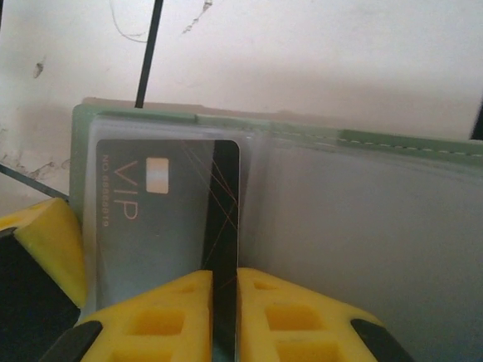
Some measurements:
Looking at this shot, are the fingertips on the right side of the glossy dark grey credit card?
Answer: Yes.
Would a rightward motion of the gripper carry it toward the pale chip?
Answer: No.
